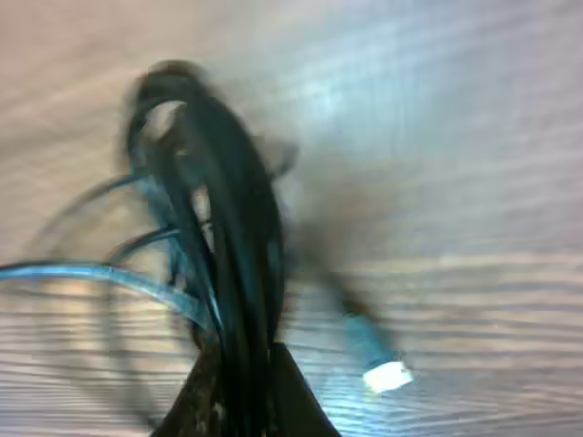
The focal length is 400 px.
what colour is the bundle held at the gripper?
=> The bundle is mostly black.
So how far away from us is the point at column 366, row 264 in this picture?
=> about 0.187 m
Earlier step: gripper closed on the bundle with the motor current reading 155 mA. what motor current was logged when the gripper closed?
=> The logged motor current was 155 mA.
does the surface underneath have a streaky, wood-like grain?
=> yes, it does
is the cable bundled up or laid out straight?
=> bundled up
